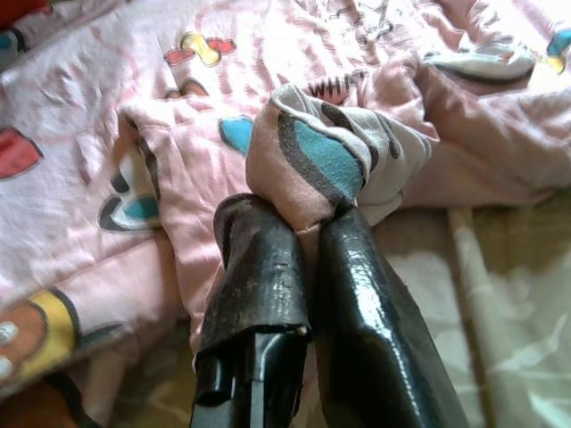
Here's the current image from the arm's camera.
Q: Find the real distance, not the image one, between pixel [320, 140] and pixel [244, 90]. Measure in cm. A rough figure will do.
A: 41
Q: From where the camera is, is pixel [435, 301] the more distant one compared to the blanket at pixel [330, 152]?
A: Yes
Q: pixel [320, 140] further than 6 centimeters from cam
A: Yes
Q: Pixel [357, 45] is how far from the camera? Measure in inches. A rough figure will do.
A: 21
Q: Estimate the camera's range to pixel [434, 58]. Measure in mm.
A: 383
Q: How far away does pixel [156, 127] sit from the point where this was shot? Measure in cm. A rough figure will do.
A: 29
